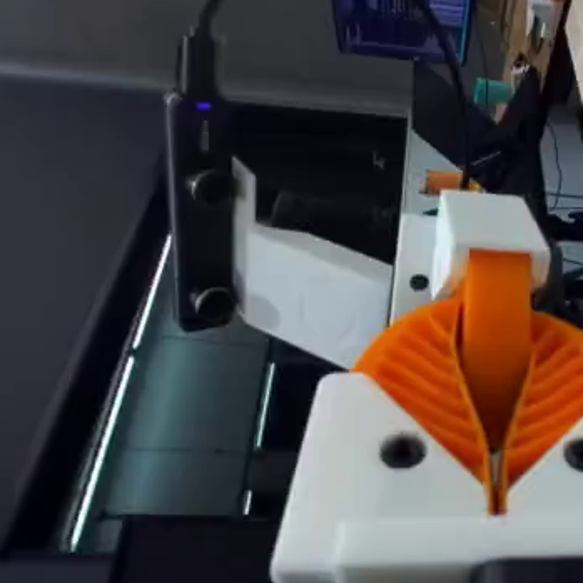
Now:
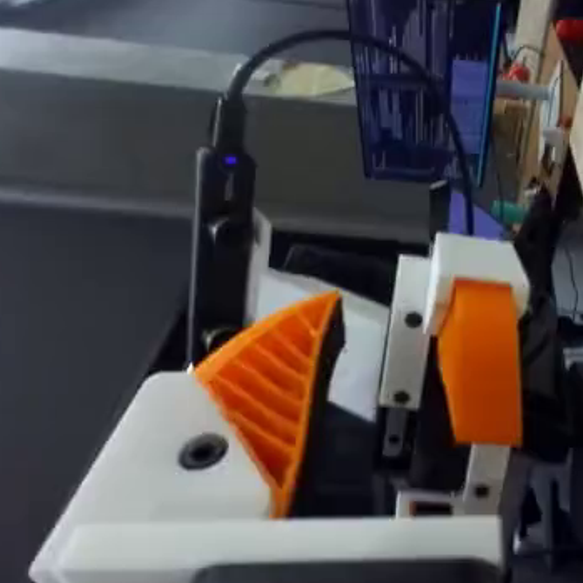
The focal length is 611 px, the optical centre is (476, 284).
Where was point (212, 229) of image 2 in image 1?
[191, 183]
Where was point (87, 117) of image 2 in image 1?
out of view
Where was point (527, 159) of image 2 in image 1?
[513, 30]
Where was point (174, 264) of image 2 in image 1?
[139, 142]
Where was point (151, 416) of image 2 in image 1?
on the gripper
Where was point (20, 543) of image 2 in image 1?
[20, 422]
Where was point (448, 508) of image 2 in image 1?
hidden
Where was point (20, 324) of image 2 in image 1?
out of view
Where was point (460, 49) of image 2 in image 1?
out of view
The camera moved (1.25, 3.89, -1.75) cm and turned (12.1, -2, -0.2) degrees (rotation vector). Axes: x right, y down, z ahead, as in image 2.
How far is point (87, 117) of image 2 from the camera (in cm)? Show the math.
Match in image 1: out of view, so can't triangulate
Depth ~ 243.6 cm
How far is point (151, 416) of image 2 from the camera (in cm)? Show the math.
Match in image 1: it moves with the camera, so can't triangulate
Depth ~ 12.6 cm
